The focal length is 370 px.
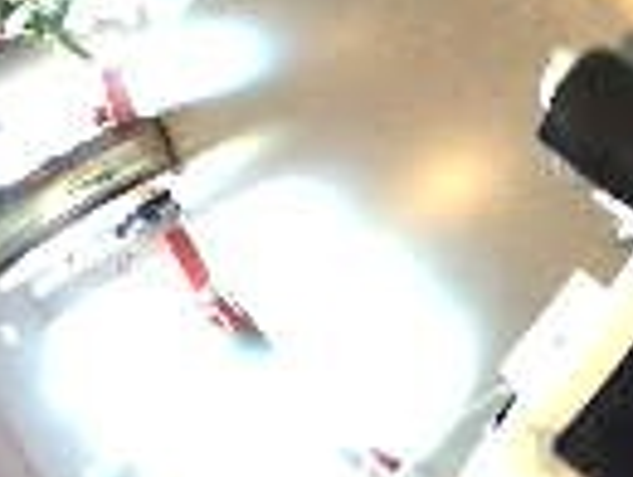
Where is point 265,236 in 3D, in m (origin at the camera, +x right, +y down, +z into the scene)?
(-0.039, -0.001, 0.298)

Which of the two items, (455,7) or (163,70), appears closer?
(455,7)

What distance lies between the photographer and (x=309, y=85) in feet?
0.463

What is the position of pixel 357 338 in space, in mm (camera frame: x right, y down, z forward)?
(25, 69, 259)

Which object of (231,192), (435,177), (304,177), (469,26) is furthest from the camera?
(231,192)

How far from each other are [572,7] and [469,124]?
4.1 centimetres

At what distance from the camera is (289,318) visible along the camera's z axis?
0.394m

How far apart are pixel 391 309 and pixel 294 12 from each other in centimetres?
14.2

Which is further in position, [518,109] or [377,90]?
[377,90]

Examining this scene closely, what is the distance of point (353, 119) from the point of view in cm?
12.8

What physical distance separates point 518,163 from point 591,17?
4.1 centimetres

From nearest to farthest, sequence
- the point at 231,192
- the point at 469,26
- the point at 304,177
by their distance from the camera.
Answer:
the point at 469,26
the point at 304,177
the point at 231,192

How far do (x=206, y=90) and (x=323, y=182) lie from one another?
0.445 feet

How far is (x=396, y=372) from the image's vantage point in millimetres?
241

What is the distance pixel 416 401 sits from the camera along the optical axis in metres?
0.249

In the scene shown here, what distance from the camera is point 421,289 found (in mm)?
154

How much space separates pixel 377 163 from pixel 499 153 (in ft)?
0.175

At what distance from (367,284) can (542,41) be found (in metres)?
0.153

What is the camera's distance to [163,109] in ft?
1.375

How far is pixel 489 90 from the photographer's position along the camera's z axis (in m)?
0.075

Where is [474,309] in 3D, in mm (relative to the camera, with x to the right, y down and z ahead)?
(57, 28, 130)

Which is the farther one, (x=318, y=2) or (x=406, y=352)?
(x=406, y=352)

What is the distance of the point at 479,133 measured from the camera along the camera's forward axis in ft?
0.279
